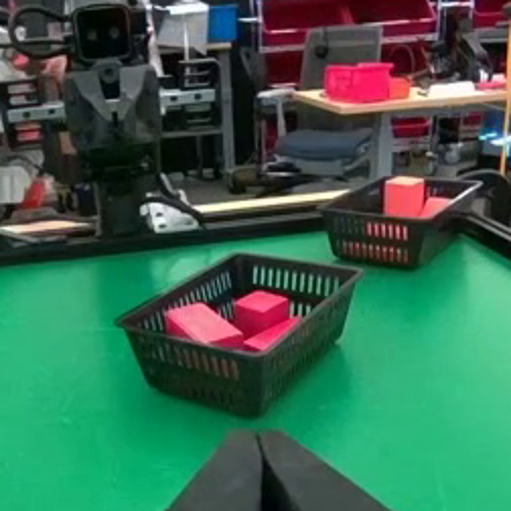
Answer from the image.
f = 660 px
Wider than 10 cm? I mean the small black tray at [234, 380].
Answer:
yes
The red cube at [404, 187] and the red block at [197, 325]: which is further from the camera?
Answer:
red cube
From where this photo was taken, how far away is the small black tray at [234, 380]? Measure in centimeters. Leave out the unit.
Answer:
39.1
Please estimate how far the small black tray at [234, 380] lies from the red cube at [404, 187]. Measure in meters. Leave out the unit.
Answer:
0.347
